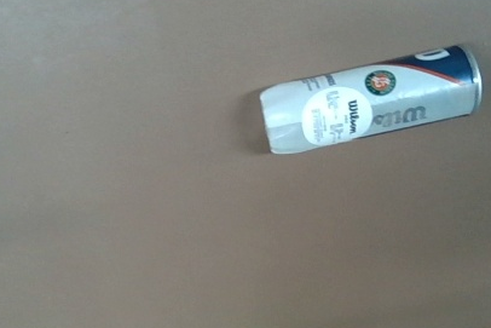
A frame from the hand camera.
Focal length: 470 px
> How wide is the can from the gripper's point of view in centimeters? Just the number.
7.0
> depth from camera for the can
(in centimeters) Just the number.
45.5
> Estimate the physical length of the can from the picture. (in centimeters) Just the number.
21.2
